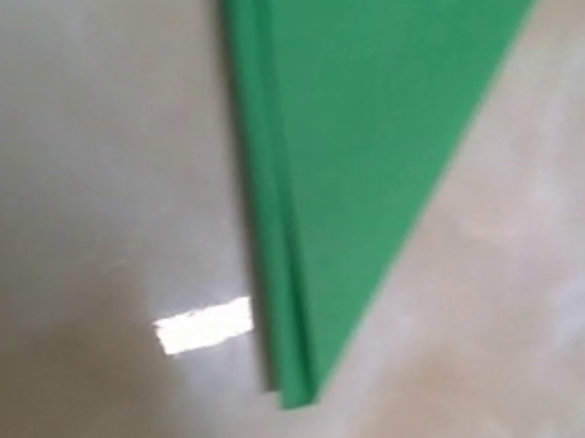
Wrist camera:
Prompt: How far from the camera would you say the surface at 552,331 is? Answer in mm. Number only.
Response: 134

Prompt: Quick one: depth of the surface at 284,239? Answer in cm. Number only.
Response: 9.8

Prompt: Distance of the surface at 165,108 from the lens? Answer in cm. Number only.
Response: 8.5

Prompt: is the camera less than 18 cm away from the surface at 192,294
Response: Yes

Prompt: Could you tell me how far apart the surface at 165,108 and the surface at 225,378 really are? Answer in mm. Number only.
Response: 35

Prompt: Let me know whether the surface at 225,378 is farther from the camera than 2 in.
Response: Yes

